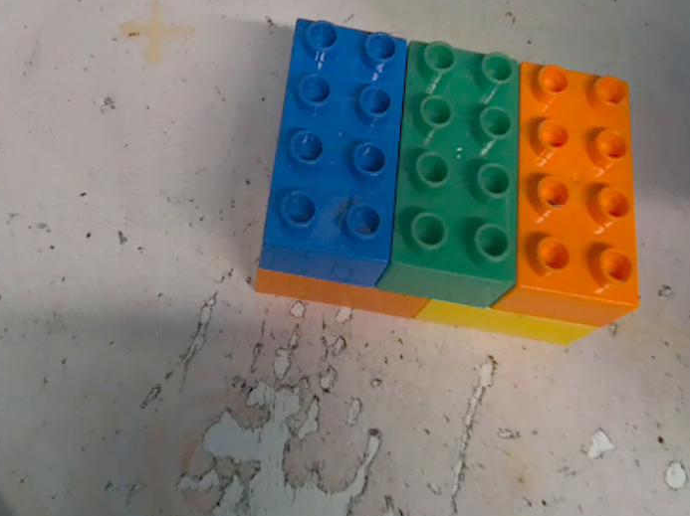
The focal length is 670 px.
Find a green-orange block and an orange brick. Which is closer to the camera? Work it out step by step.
Green-orange block: at (452, 249), depth ~ 16.8 cm
Orange brick: at (273, 281), depth ~ 18.9 cm
Compare the depths: 16.8 < 18.9
Answer: green-orange block
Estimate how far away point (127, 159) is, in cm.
21.1
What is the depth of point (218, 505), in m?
0.179
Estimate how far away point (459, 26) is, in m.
0.240
